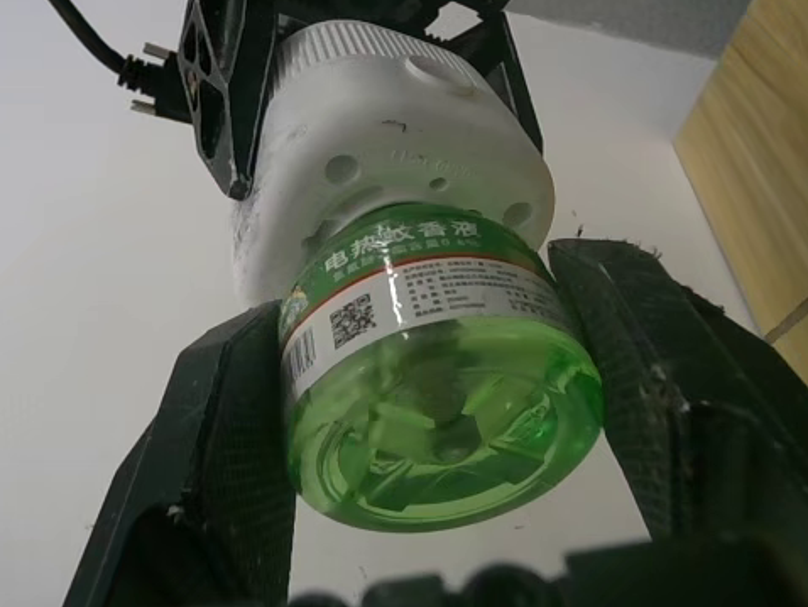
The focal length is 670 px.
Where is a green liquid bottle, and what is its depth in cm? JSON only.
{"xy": [433, 360], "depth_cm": 7.7}
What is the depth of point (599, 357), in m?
0.08
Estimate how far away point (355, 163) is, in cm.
11.1
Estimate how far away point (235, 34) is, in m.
0.15
